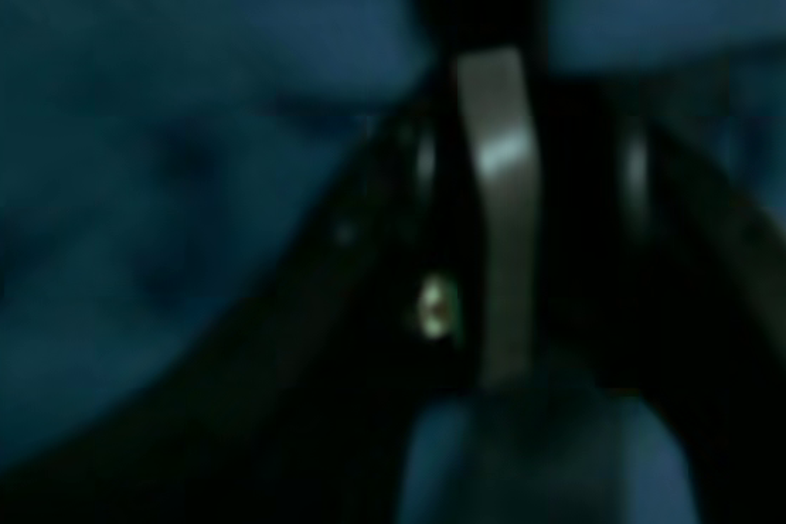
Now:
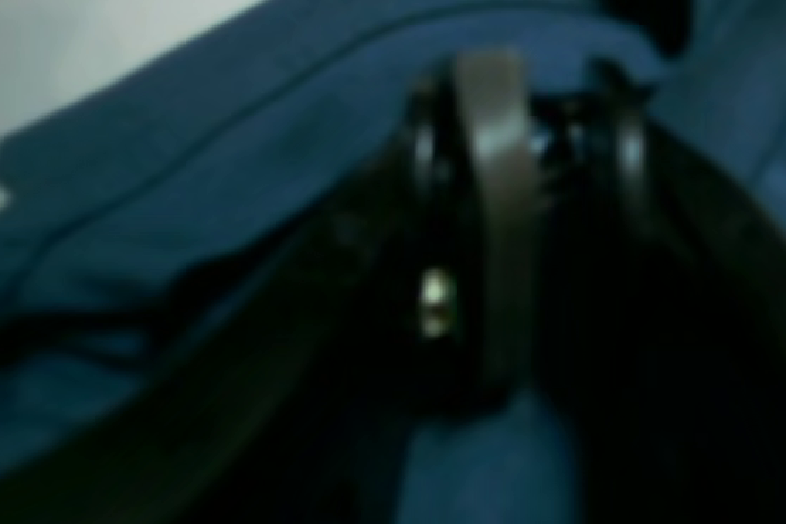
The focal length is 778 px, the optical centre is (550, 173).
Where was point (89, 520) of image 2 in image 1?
on the gripper
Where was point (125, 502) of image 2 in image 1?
on the gripper
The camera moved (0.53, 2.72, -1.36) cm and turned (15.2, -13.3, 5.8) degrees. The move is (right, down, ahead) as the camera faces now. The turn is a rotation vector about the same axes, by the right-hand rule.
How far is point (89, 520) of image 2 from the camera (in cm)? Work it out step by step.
Same point in image 1: it moves with the camera, so can't triangulate
Estimated depth ≈ 4.8 cm
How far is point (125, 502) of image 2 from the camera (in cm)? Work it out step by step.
Same point in image 1: it moves with the camera, so can't triangulate
Estimated depth ≈ 5.0 cm
